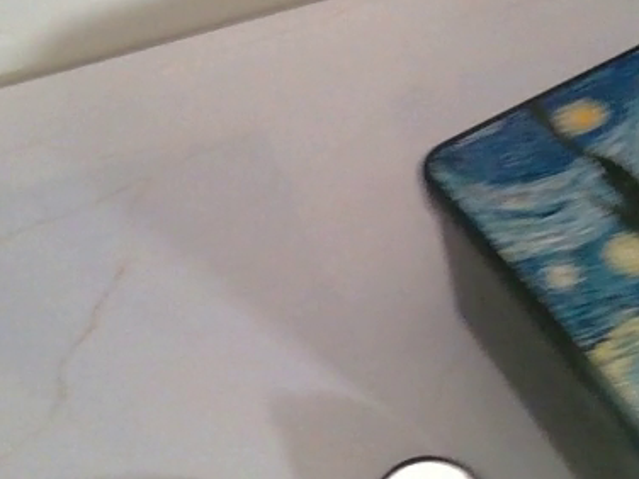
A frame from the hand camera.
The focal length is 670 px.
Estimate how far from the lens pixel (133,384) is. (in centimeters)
31.8 cm
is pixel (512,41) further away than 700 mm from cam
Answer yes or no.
no
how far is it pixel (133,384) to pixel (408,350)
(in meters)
0.131 m
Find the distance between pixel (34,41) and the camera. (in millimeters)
564 mm
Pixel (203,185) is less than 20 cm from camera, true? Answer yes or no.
no
